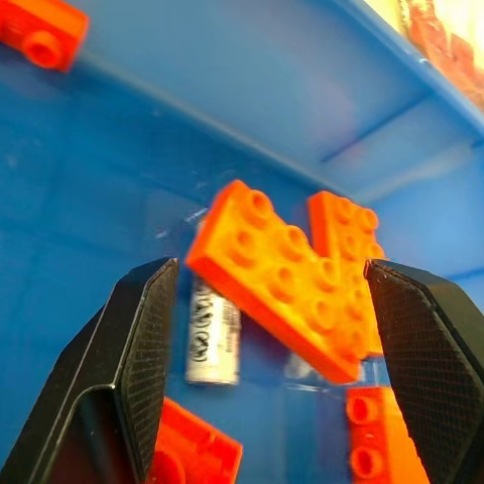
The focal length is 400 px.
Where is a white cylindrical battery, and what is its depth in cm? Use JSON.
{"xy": [215, 318], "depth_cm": 11.8}
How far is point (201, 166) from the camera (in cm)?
14.6
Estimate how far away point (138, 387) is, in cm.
6.5
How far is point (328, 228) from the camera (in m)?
0.16
